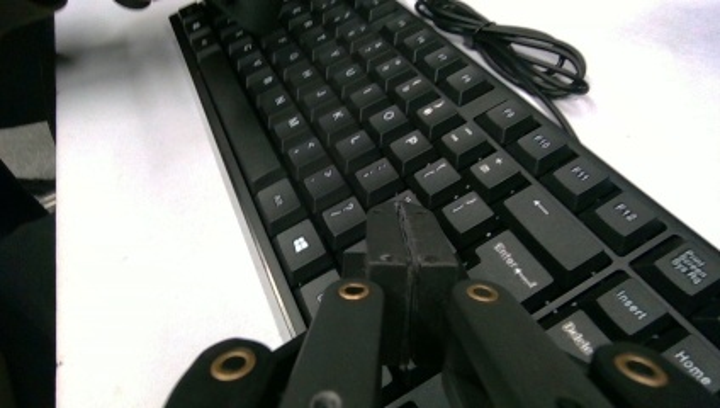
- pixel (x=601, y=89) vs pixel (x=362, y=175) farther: Pixel (x=601, y=89).
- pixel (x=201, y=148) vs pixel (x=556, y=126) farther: Pixel (x=201, y=148).
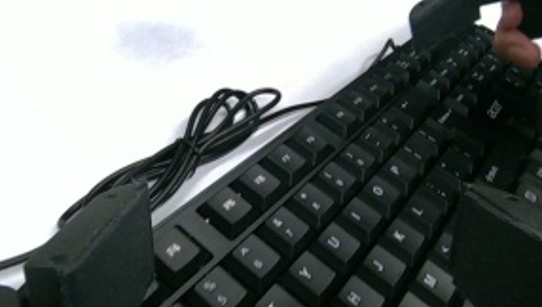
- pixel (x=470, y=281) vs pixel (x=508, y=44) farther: Pixel (x=508, y=44).
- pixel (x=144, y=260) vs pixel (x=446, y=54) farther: Pixel (x=446, y=54).
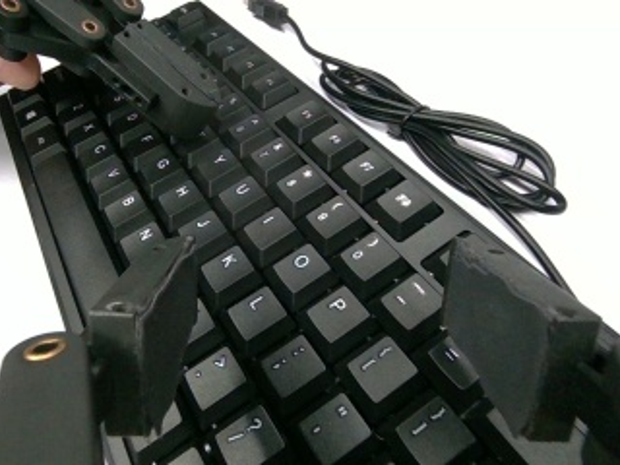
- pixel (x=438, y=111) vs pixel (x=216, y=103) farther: Pixel (x=438, y=111).
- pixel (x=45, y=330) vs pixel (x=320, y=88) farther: Pixel (x=320, y=88).
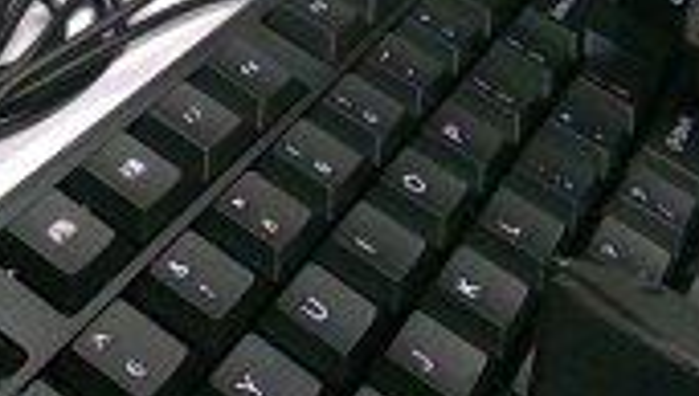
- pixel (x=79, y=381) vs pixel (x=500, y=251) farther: Pixel (x=500, y=251).
